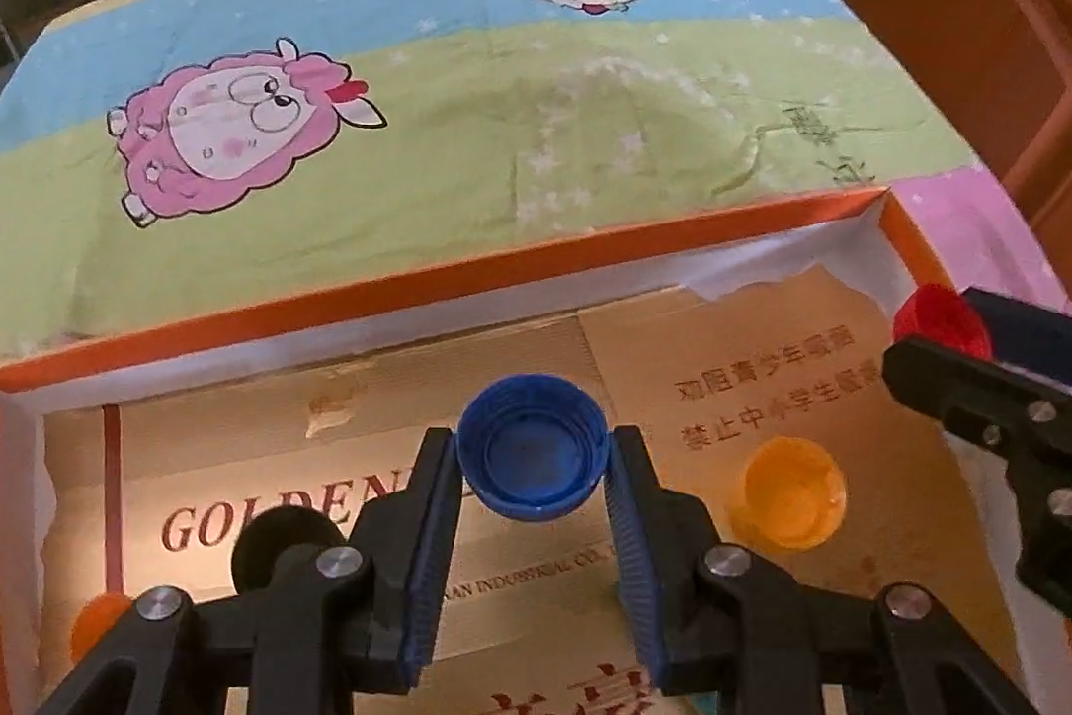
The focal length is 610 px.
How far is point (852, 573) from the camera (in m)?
0.138
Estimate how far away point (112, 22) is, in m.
0.279
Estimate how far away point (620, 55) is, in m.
0.264
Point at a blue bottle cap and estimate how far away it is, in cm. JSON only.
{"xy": [533, 446], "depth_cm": 12.2}
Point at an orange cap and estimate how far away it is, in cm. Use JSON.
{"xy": [794, 493], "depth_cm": 14.1}
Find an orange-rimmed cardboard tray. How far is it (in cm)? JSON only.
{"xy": [444, 281], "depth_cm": 15.3}
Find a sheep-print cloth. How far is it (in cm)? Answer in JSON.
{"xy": [246, 133], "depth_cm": 22.4}
